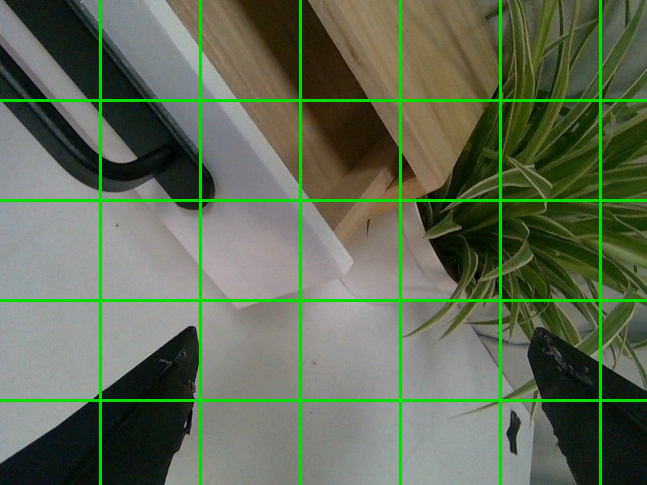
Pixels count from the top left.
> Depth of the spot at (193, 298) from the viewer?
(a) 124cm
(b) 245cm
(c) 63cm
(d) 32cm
d
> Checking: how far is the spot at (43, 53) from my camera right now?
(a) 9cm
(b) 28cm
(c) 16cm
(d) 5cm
c
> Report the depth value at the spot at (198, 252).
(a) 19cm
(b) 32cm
a
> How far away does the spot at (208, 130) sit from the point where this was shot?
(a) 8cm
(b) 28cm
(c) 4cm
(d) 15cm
d
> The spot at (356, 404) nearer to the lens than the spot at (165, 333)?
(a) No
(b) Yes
a
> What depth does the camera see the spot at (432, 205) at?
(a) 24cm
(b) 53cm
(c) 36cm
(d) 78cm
c
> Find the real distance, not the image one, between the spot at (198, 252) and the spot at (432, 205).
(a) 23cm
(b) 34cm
a
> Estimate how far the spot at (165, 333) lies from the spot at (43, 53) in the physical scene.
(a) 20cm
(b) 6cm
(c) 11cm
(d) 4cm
a
